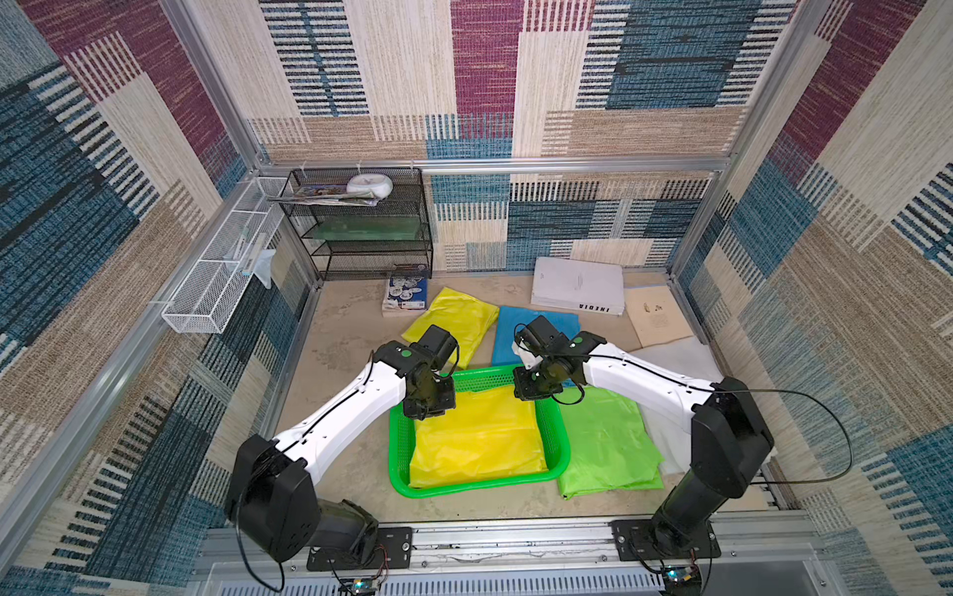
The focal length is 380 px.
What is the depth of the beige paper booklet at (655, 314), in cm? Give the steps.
Real size ≈ 18.7 cm
Edges: (644, 286), (666, 342)
Apparent size = √((666 - 644)² + (342 - 286)²) = 60 px
Depth = focal length × real size / apparent size = 380 × 18.7 / 60 = 118.4 cm
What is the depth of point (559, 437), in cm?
80.3
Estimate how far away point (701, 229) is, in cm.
111.3
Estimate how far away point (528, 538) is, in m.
0.773
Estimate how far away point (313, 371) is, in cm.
101.5
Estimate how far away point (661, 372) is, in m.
0.530
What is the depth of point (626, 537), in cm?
75.0
